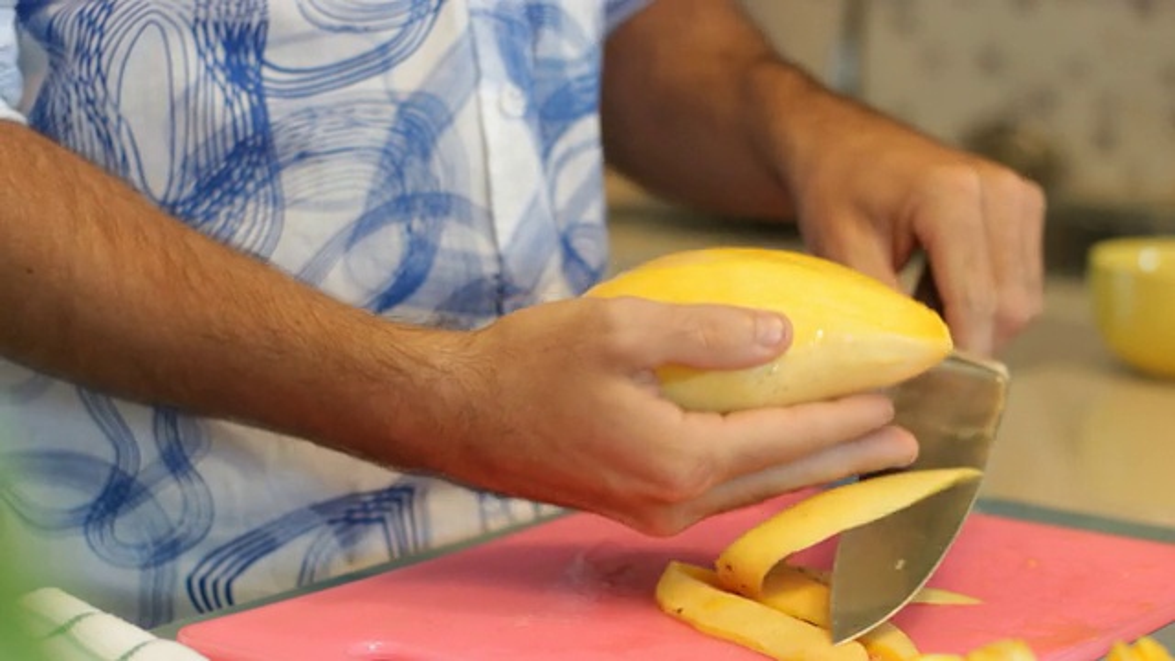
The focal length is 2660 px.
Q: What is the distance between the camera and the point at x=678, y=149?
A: 138.2 cm
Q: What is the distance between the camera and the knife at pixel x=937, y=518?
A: 101.7 cm
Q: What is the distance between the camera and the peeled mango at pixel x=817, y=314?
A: 96.0 cm
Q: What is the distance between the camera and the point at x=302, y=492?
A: 113.8 cm
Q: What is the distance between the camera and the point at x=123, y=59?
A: 108.4 cm
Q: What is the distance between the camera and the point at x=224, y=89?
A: 109.5 cm
